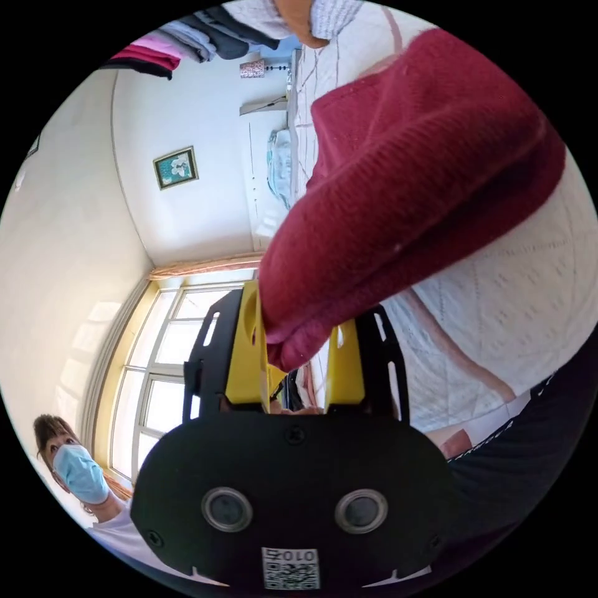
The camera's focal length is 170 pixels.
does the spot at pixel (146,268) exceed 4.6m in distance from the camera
No
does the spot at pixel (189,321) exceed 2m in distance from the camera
Yes
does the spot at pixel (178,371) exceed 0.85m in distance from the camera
Yes
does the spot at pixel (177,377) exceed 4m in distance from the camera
No
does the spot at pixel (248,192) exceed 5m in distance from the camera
No
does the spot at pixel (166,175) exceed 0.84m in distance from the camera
Yes
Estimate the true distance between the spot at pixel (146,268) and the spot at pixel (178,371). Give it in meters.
About 2.10m
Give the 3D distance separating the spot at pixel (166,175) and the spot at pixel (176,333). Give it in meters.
About 2.41m
